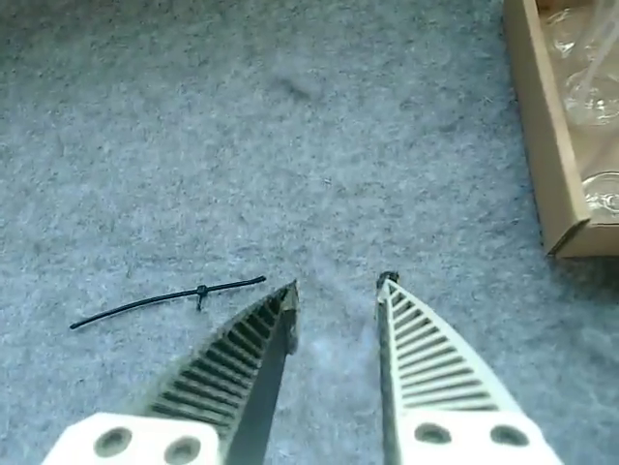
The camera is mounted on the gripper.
depth of pixel column 28, row 244:
26.3 cm
sensor-to-pixel column 256, row 384 distance:
9.9 cm
pixel column 606, row 307 distance from lens:
18.5 cm
pixel column 591, row 342 distance from viewpoint:
18.2 cm
distance camera to pixel column 397, row 274:
20.9 cm
pixel column 86, row 297 or pixel column 41, row 86 nearer camera:
pixel column 86, row 297
